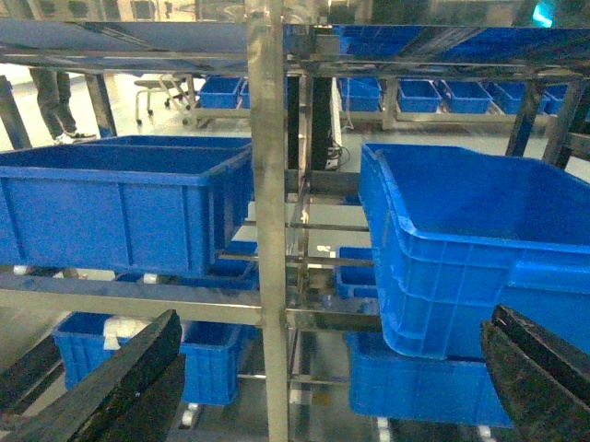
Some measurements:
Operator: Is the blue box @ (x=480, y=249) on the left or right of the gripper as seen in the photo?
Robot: right
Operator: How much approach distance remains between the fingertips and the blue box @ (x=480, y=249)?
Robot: 24.1 centimeters
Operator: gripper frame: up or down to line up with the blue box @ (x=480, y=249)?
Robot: down
